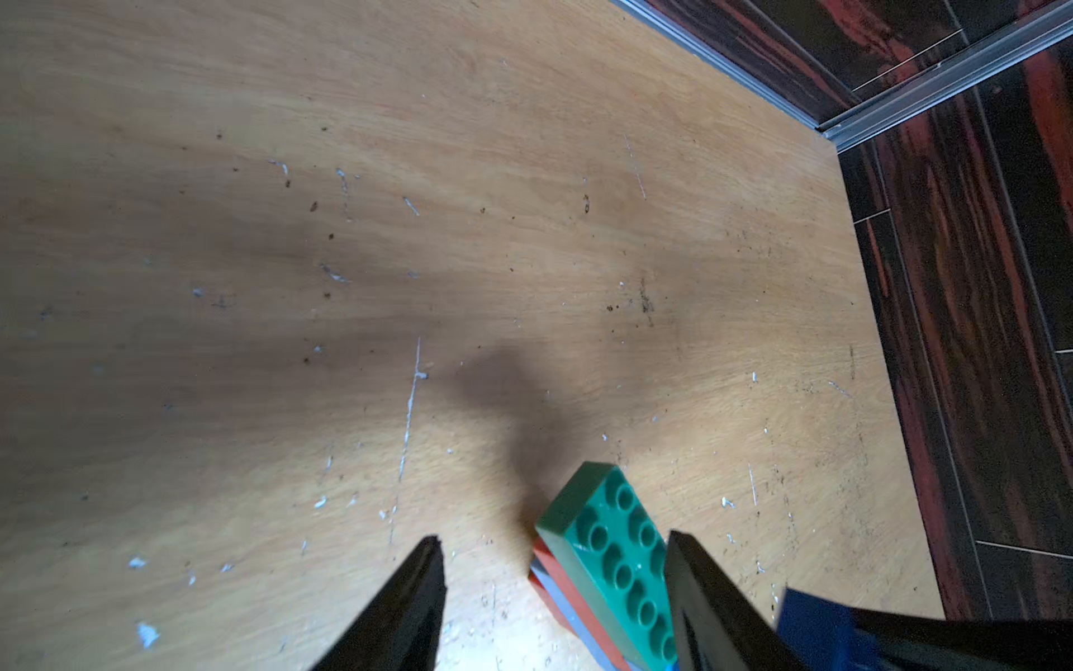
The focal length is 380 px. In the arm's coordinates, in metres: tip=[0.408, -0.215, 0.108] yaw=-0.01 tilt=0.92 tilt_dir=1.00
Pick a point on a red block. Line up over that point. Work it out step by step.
Red block: at (556, 571)
Where the gripper would land: (427, 507)
Error right in the image ≈ 0.040 m
Error up in the image ≈ -0.021 m
Image right, in the arm's axes = (cos(yaw), sin(yaw)) = (cos(-0.01), sin(-0.01)) = (1.000, -0.010)
Image up, in the arm's axes = (-sin(yaw), cos(yaw)) = (0.010, 1.000)
Move = error right * image right + error up * image up = 0.040 * (1.000, -0.010) + (-0.021) * (0.010, 1.000) = (0.040, -0.021) m
Goal = tip + move = (0.408, -0.215) + (0.040, -0.021) = (0.448, -0.236) m
Length of the move = sqrt(0.040^2 + (-0.021)^2) = 0.045 m
Lined up before the move (within 0.02 m)? 0.045 >= 0.02, so no
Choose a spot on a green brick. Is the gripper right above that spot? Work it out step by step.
Green brick: at (598, 529)
Where the gripper would land: (427, 507)
Error right in the image ≈ 0.037 m
Error up in the image ≈ -0.002 m
Image right, in the arm's axes = (cos(yaw), sin(yaw)) = (cos(-0.01), sin(-0.01)) = (1.000, -0.010)
Image up, in the arm's axes = (-sin(yaw), cos(yaw)) = (0.010, 1.000)
Move = error right * image right + error up * image up = 0.037 * (1.000, -0.010) + (-0.002) * (0.010, 1.000) = (0.037, -0.002) m
Goal = tip + move = (0.408, -0.215) + (0.037, -0.002) = (0.445, -0.217) m
Length of the move = sqrt(0.037^2 + (-0.002)^2) = 0.037 m
Lined up (within 0.02 m)? 0.037 >= 0.02, so no
